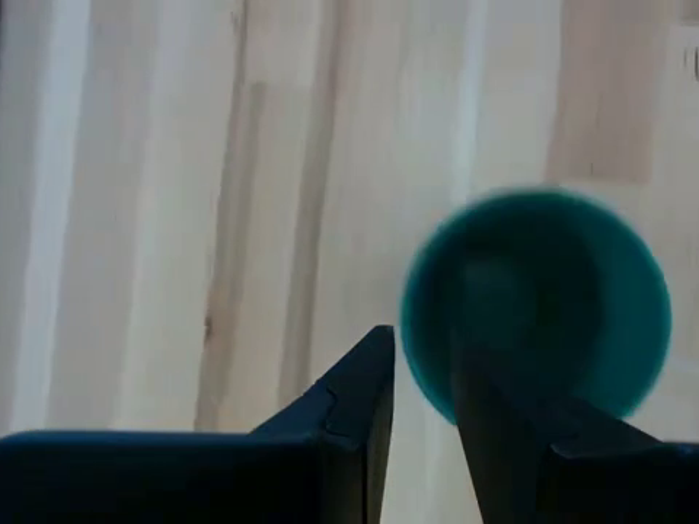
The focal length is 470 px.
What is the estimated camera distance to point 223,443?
35mm

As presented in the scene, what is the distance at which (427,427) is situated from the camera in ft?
0.790

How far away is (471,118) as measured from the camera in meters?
0.239

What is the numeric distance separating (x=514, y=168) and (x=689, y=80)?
0.095 metres

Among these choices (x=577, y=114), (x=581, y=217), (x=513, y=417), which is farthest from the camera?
(x=577, y=114)

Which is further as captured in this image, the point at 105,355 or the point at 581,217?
the point at 105,355

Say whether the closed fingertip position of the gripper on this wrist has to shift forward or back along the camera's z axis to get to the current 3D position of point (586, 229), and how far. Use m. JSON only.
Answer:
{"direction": "forward", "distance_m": 0.041}

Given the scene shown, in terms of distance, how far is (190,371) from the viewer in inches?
10.30

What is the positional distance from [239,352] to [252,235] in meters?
0.064

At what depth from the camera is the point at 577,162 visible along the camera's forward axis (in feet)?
0.754

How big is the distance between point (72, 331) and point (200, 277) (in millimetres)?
82

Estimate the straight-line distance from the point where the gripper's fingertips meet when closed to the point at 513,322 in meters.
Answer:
0.128

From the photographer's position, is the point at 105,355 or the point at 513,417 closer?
the point at 513,417

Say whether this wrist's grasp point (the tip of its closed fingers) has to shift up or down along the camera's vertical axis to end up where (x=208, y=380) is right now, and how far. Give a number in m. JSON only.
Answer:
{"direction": "down", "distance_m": 0.044}

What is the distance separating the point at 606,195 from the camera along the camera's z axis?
0.228m

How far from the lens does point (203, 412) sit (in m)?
0.260

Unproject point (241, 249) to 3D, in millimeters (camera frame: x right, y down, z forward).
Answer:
(-58, -7, 257)

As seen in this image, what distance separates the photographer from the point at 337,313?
249 mm

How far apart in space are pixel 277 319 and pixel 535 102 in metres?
0.174

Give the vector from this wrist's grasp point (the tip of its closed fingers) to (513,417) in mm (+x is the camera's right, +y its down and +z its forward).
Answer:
(7, 2, -44)

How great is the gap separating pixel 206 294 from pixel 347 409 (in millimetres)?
210

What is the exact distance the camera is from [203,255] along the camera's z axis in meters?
0.261

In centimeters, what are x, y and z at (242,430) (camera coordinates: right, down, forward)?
(-5.8, 9.1, 25.7)

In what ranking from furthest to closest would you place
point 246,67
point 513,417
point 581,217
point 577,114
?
1. point 246,67
2. point 577,114
3. point 581,217
4. point 513,417

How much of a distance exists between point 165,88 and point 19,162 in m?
0.096

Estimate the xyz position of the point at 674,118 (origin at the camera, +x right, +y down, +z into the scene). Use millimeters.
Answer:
(161, -71, 223)

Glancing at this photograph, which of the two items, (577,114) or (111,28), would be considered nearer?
(577,114)
